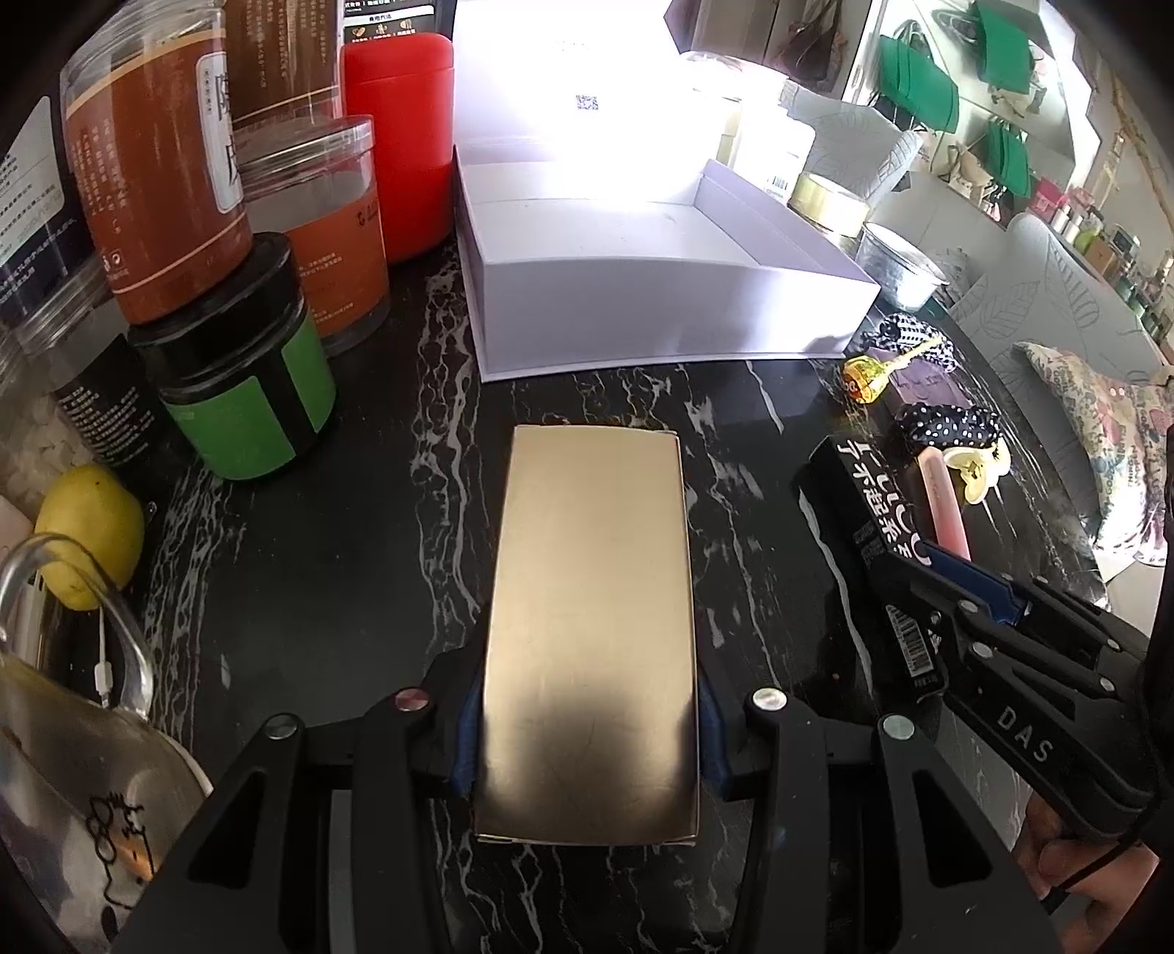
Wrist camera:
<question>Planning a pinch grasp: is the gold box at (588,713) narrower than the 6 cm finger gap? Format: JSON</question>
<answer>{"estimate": true}</answer>
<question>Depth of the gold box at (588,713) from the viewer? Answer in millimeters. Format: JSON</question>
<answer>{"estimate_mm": 82}</answer>
